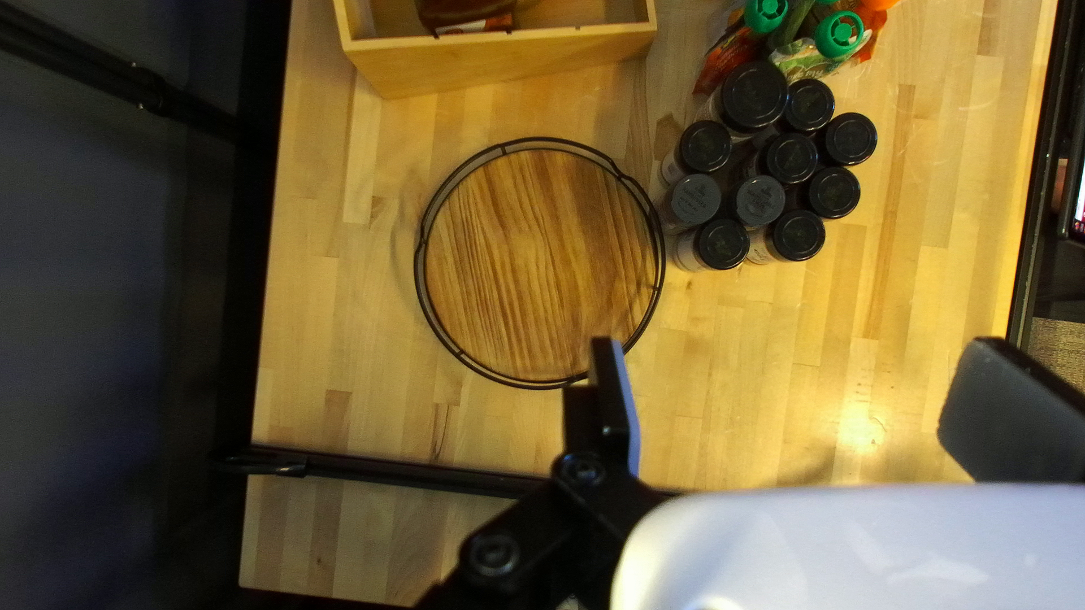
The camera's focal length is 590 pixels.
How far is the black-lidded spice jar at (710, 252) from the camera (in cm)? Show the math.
Physical size ≈ 4.0 cm
Edge pixels: (709, 222), (712, 269)
Size in pixels = sqrt((712 - 709)^2 + (269 - 222)^2) = 47 px
Depth = focal length * physical size / size in pixels = 590 * 4.0 / 47 = 50.2 cm
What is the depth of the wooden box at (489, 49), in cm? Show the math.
Physical size ≈ 28.4 cm
Edge pixels: (343, 49), (647, 49)
Size in pixels = 647 - 343 = 304 px
Depth = focal length * physical size / size in pixels = 590 * 28.4 / 304 = 55.1 cm
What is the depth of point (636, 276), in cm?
58.5
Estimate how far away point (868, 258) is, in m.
0.605
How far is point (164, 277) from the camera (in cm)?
67.8
